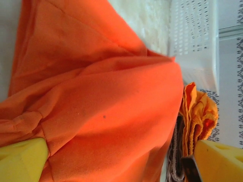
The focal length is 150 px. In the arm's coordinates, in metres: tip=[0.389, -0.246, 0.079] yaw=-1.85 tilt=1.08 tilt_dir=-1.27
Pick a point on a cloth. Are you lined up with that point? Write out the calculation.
Cloth: pixel (106, 114)
Going straight down, the gripper lands at: (84, 139)
Gap right in the image ≈ 0.016 m
Gap up in the image ≈ 0.018 m
Image right, in the arm's axes = (cos(yaw), sin(yaw)) = (cos(-1.85), sin(-1.85)) = (-0.276, -0.961)
Image up, in the arm's axes = (-sin(yaw), cos(yaw)) = (0.961, -0.276)
Move = gap right × image right + gap up × image up = 0.016 × (-0.276, -0.961) + 0.018 × (0.961, -0.276) = (0.013, -0.020) m
Target = tip + move = (0.389, -0.246) + (0.013, -0.020) = (0.402, -0.266) m
Distance to move = √(0.013² + (-0.020)²) = 0.024 m
Lined up (within 0.02 m)? 0.024 ≥ 0.02, so no
